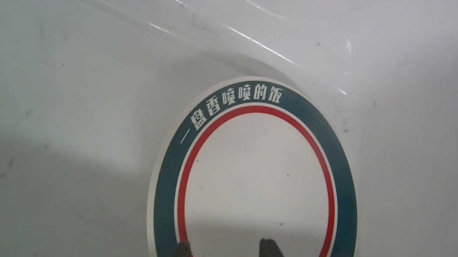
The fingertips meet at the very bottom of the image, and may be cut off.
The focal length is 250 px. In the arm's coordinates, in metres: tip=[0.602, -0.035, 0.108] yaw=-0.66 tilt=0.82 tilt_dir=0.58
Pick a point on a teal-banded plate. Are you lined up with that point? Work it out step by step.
Teal-banded plate: at (257, 186)
Going straight down, the gripper lands at: (183, 229)
Offset right in the picture ≈ 0.058 m
Offset up in the picture ≈ 0.027 m
Picture right, in the arm's axes = (cos(yaw), sin(yaw)) = (cos(-0.66), sin(-0.66)) = (0.790, -0.613)
Picture up, in the arm's axes = (-sin(yaw), cos(yaw)) = (0.613, 0.790)
Move = offset right × picture right + offset up × picture up = 0.058 × (0.790, -0.613) + 0.027 × (0.613, 0.790) = (0.062, -0.014) m
New position = tip + move = (0.602, -0.035) + (0.062, -0.014) = (0.664, -0.049) m
Distance to move = √(0.062² + (-0.014)²) = 0.064 m
Lined up (within 0.02 m)? 0.064 ≥ 0.02, so no
